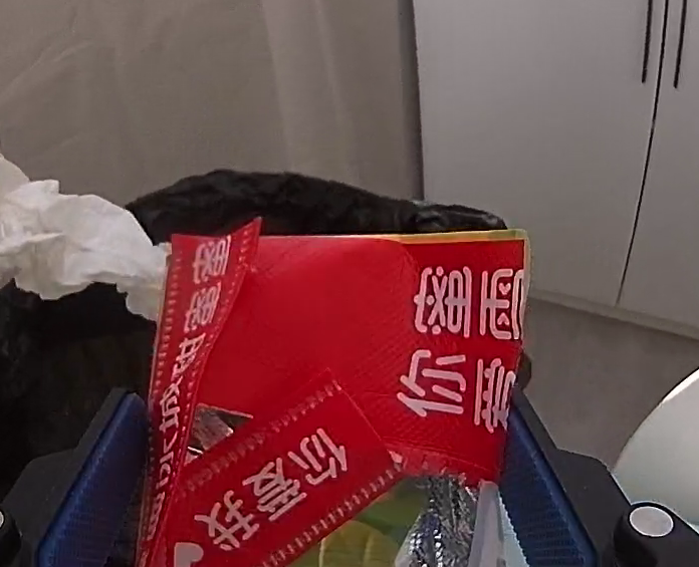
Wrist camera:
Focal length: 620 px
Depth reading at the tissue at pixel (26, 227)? around 0.155 m
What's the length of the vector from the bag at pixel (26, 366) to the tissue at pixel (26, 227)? around 0.169 m
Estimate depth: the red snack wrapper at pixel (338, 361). around 0.115 m
